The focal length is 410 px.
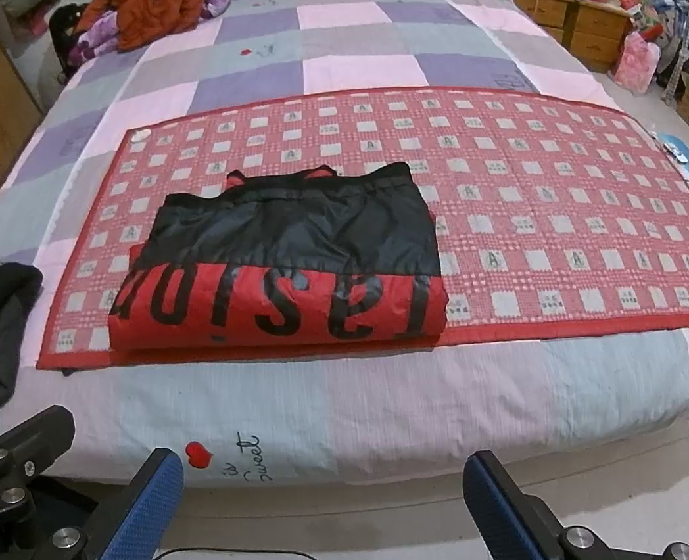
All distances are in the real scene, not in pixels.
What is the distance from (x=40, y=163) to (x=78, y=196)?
356 millimetres

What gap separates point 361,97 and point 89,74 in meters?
1.256

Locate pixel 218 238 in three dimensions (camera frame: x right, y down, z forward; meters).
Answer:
(-0.175, -0.061, 0.546)

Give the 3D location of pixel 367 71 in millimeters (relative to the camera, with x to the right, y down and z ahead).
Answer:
(66, -576, 997)

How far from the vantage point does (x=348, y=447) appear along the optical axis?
1.566ft

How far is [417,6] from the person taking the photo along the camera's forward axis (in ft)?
4.419

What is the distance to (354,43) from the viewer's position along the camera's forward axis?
112.1 centimetres

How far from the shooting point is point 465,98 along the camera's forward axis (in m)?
0.900

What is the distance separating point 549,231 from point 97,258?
841 millimetres

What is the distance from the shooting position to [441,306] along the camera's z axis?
49.4 cm

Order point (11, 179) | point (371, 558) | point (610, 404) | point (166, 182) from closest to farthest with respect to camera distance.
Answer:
point (610, 404) → point (371, 558) → point (166, 182) → point (11, 179)

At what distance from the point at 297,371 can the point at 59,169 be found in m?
0.932

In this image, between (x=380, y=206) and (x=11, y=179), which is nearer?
(x=380, y=206)

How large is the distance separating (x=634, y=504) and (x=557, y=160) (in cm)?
86.4

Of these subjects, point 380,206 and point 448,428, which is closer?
point 448,428

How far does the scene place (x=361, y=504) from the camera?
2.372ft

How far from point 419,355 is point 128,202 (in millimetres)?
660

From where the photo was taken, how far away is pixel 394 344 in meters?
0.533

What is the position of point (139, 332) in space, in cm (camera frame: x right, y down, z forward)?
(-28.6, 6.7, 50.5)

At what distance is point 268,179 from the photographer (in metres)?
0.646

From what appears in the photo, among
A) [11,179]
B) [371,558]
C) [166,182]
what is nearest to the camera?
[371,558]

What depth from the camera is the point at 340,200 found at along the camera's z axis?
1.904 ft

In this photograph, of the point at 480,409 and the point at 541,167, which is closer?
the point at 480,409
